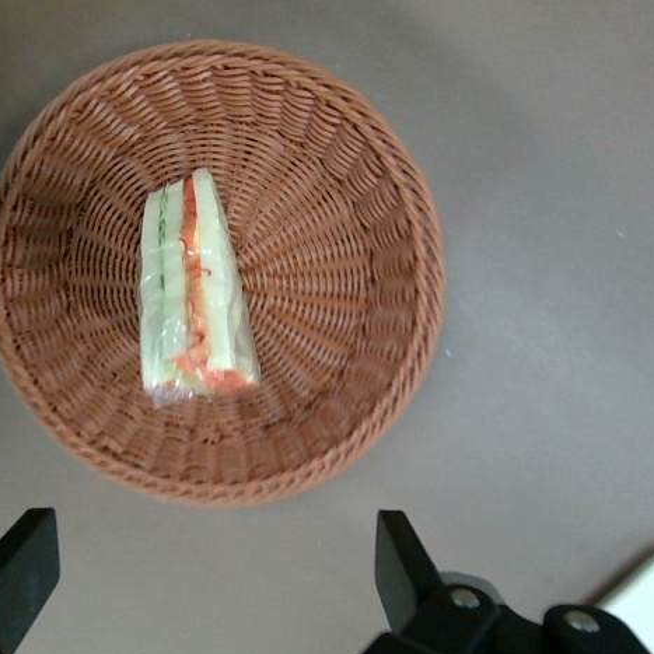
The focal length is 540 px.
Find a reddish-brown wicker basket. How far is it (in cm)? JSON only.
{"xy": [370, 352], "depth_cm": 37.0}
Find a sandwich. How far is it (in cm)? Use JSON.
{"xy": [191, 293], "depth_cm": 29.1}
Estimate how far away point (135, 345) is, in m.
0.390
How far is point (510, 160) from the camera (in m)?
0.366
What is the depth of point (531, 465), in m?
0.408
